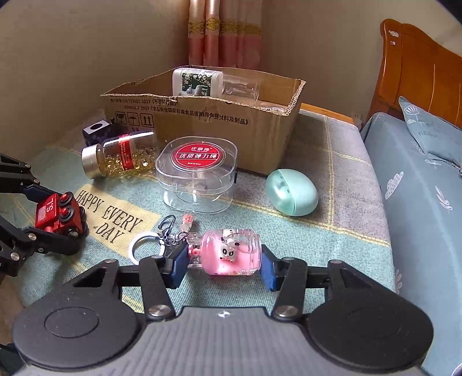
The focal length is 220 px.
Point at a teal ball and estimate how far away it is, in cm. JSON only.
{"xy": [289, 189], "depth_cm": 19.2}
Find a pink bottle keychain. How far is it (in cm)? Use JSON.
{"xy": [225, 251], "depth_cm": 12.9}
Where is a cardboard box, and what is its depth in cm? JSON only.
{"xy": [145, 103], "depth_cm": 22.7}
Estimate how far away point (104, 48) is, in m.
0.362
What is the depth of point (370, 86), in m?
0.967
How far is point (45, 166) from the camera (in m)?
0.254
